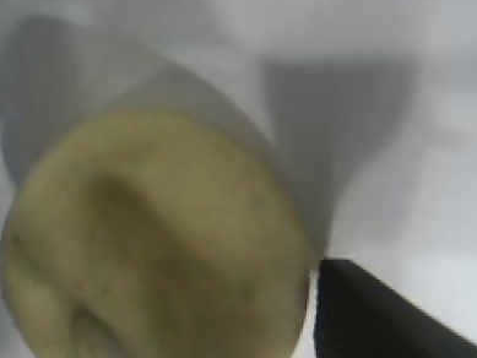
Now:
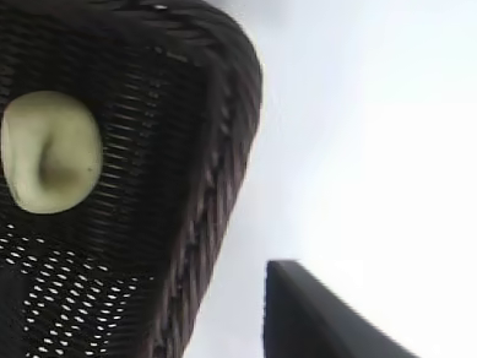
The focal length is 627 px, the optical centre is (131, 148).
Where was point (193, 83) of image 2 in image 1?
out of view
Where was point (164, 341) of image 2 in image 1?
out of view
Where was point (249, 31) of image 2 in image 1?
out of view
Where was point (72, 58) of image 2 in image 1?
out of view
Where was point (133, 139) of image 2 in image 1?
out of view
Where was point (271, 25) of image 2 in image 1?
out of view
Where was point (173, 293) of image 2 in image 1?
out of view
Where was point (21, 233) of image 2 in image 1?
out of view
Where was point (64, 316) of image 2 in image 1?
out of view
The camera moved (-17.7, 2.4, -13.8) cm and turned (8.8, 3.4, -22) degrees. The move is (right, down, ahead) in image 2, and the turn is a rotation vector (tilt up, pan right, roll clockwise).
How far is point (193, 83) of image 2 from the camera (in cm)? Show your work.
Same point in image 1: out of view, so can't triangulate
Depth ~ 31.5 cm
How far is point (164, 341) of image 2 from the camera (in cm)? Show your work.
Same point in image 1: out of view, so can't triangulate
Depth ~ 23.8 cm
